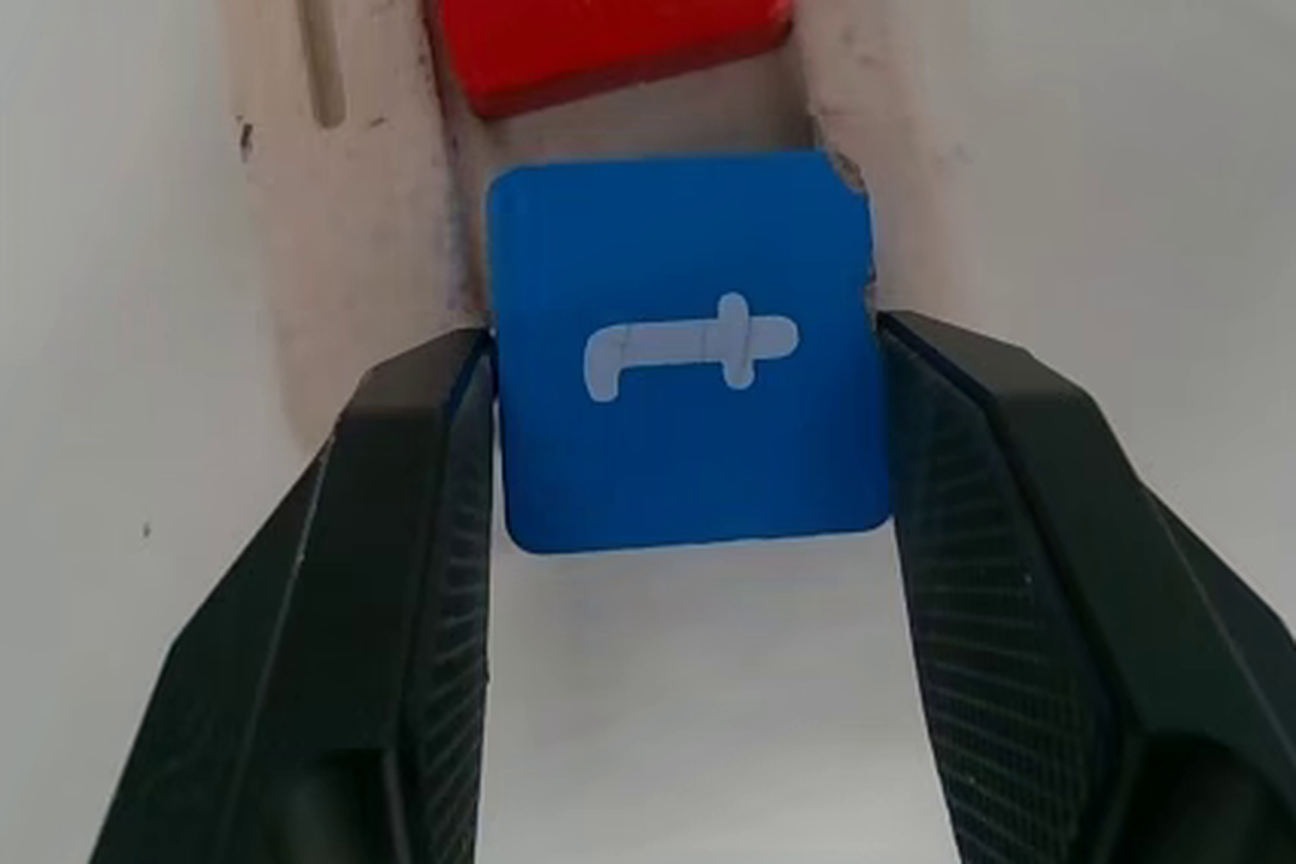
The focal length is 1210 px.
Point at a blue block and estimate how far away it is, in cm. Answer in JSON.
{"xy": [689, 369], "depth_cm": 9.4}
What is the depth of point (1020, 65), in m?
0.116
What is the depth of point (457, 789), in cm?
7.0
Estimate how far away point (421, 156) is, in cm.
11.3
